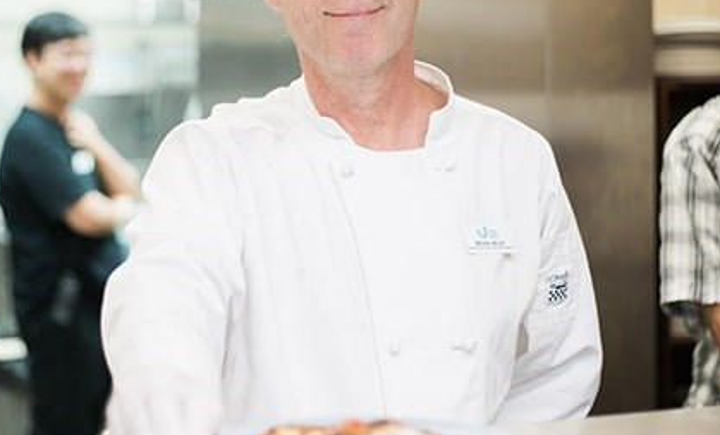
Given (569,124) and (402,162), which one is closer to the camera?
(402,162)

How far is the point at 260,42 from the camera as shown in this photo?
376 cm

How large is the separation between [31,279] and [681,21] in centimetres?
237

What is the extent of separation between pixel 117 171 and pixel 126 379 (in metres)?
4.30

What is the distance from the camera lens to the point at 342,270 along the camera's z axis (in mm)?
2124

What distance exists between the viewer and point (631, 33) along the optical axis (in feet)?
12.3

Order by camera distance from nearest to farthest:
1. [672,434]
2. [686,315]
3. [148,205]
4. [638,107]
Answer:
1. [672,434]
2. [148,205]
3. [686,315]
4. [638,107]

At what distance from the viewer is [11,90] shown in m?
9.72

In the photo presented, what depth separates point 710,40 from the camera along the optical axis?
3.80 meters

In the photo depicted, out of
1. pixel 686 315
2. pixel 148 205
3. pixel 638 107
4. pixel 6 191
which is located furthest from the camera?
pixel 6 191

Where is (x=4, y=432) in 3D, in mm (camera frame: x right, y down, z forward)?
(-1429, 863, 6159)

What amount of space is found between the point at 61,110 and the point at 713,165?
259cm

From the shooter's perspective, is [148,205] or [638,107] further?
[638,107]

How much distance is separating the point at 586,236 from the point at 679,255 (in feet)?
1.95

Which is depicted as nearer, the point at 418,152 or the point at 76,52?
the point at 418,152

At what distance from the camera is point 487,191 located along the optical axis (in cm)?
223

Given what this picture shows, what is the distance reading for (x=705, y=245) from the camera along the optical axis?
3113 millimetres

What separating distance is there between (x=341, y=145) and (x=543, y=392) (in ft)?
1.53

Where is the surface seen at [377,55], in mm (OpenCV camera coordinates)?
(24, -221, 2098)

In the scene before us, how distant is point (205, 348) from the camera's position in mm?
1613

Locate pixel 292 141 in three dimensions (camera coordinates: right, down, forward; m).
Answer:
(-0.10, -0.11, 2.18)

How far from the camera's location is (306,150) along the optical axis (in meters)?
2.17

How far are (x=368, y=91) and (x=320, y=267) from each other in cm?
26
